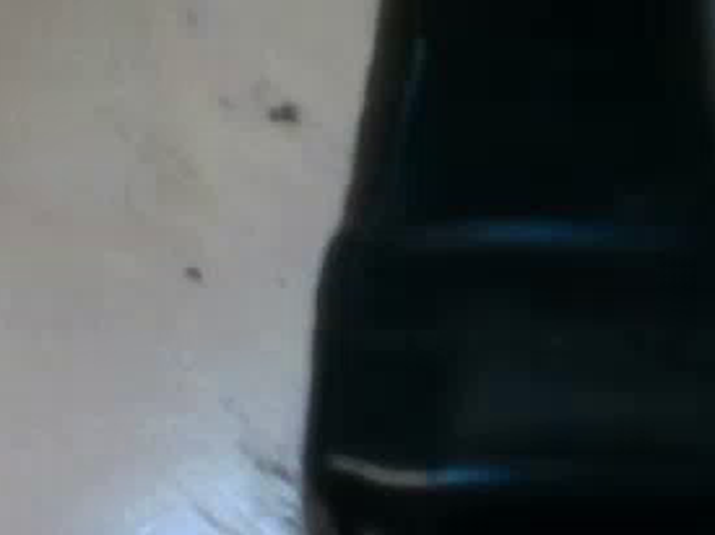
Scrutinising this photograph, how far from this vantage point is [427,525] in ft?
0.283

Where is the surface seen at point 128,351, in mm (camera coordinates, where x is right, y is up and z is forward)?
(-20, -8, 145)

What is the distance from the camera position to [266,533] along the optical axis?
5.51 inches

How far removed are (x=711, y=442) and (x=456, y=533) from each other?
0.049 feet

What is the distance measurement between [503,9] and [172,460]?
2.31 inches

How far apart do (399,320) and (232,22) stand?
0.068m

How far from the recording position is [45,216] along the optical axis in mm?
148

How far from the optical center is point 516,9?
0.101m

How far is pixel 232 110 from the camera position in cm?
15.0

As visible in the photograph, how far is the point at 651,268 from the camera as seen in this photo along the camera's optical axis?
91mm

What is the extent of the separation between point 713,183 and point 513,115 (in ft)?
0.042

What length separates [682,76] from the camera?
0.098m

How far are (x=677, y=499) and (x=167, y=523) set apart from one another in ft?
0.216

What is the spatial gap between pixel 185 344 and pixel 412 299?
0.056m

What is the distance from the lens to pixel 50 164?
0.149m

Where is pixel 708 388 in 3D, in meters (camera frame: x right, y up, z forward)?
(0.020, -0.007, 0.087)

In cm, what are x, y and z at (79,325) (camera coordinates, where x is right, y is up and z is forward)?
(-2.5, -0.5, 14.5)

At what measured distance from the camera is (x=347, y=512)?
0.288ft
